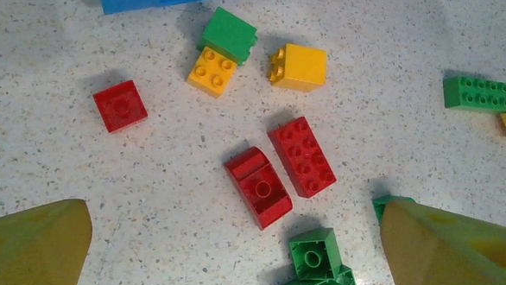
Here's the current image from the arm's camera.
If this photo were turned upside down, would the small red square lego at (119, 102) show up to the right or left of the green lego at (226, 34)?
right

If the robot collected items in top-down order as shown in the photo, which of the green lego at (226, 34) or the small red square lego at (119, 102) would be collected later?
the small red square lego

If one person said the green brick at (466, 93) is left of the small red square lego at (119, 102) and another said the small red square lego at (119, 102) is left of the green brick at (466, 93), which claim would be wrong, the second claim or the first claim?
the first claim

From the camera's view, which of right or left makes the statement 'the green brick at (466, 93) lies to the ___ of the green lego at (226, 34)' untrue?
left

